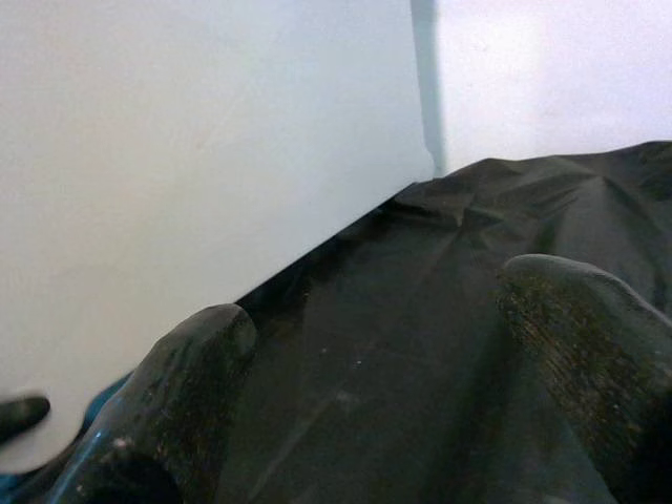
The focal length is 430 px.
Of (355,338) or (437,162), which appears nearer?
(355,338)

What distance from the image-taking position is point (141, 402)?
0.208ft

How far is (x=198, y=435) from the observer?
0.230 feet

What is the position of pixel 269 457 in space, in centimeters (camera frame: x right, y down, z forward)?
(-3.5, 11.5, 23.1)

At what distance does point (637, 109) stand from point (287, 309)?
44.3cm

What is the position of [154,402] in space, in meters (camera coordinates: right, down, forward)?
(-0.027, 0.024, 0.064)

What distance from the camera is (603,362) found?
0.220ft

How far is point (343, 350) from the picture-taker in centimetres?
31.8

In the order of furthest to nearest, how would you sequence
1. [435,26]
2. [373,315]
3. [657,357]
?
1. [435,26]
2. [373,315]
3. [657,357]

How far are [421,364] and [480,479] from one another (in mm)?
93

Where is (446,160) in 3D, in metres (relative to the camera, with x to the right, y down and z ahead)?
(0.160, -0.122, 0.602)

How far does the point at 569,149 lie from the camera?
0.513 meters

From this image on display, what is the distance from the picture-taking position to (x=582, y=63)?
0.482 metres

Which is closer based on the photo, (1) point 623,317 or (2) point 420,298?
(1) point 623,317

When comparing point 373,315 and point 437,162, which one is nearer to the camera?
point 373,315

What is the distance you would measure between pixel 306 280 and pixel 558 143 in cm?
35.6

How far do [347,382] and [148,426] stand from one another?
23.4 cm

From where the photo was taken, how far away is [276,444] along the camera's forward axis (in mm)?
238

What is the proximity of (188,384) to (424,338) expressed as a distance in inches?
10.86

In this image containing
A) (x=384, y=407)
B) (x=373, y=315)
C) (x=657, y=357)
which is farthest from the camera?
(x=373, y=315)

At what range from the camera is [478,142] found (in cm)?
57.2

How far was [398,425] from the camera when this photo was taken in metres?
0.246

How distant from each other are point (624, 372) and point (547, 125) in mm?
534
